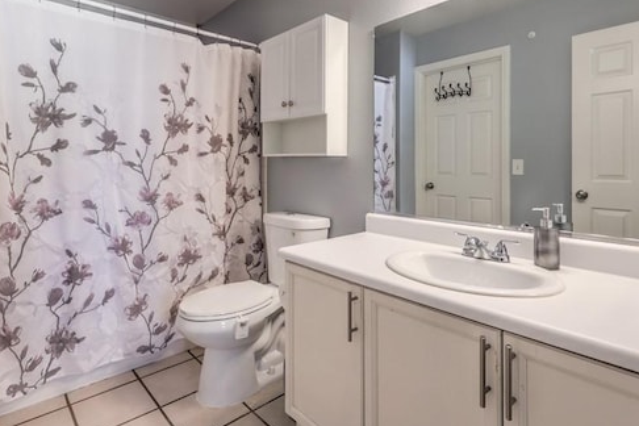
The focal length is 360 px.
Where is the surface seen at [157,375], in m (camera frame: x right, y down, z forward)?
(-0.84, 0.83, 1.89)

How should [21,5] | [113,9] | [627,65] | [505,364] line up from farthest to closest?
1. [113,9]
2. [21,5]
3. [627,65]
4. [505,364]

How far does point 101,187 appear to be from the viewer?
1.66 metres

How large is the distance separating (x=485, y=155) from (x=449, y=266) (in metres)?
0.43

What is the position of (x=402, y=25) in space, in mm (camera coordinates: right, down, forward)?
(361, -819, 1523)

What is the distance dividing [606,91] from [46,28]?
82.5 inches

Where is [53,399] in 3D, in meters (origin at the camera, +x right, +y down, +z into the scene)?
(-1.24, 0.86, 1.68)

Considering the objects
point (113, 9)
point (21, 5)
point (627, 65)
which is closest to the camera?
point (627, 65)

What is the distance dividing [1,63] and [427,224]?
1.85m

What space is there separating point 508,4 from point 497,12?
38 mm

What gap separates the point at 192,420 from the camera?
5.14 ft

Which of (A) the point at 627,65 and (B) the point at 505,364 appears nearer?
(B) the point at 505,364

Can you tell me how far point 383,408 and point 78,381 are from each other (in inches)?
60.8

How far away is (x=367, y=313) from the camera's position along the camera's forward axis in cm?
109

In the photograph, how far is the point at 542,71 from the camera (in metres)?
1.17

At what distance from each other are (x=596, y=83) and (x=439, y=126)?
1.65 ft

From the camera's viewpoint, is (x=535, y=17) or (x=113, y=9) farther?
(x=113, y=9)

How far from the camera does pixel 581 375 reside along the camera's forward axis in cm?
72

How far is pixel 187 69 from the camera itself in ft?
6.08

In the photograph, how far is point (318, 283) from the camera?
4.02 feet

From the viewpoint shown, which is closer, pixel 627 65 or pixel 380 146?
pixel 627 65

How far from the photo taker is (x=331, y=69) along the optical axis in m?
1.68

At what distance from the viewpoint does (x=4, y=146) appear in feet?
4.58
